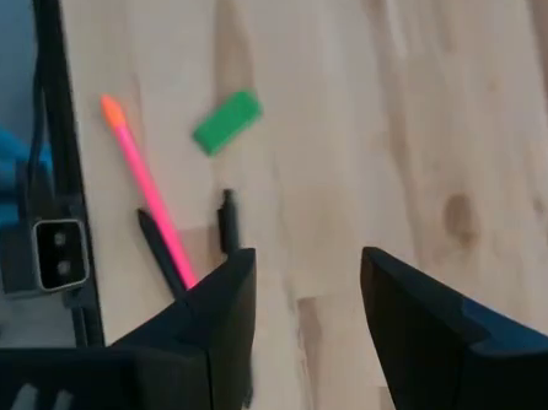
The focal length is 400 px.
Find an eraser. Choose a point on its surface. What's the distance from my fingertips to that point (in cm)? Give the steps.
Where the fingertips would meet: pixel (315, 264), depth ≈ 10.9 cm
Eraser: pixel (227, 120), depth ≈ 27.0 cm
Forward = object depth − fingertip depth = 27.0 − 10.9 = 16.1 cm
Right of the fingertips ≈ -4.3 cm
Down from the fingertips ≈ -6.9 cm
Straight-line distance = √(forward² + right² + down²) = √(16.1² + (-4.3)² + (-6.9)²) = 18.0 cm
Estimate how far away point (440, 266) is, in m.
0.254
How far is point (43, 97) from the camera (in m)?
0.291
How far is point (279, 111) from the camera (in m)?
0.269
